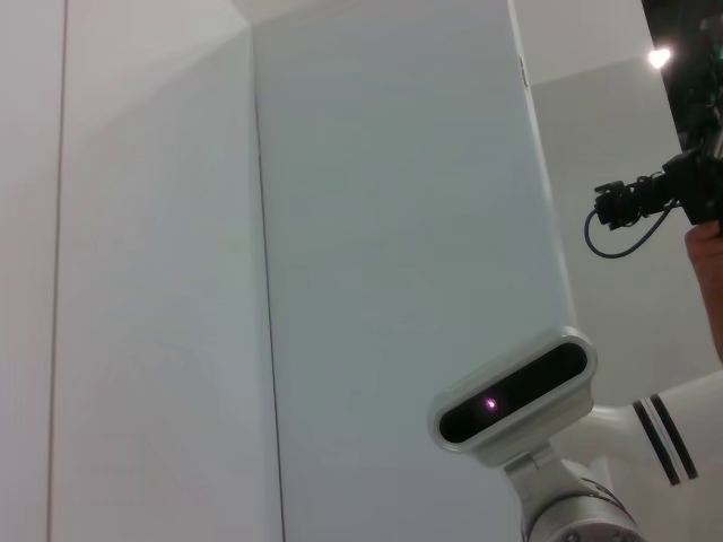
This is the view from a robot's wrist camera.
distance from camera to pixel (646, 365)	64.2 in
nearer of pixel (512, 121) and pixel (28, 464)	pixel (28, 464)
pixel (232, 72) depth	38.5 in
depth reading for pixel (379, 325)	33.8 in
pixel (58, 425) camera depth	20.9 in
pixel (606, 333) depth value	66.4 in
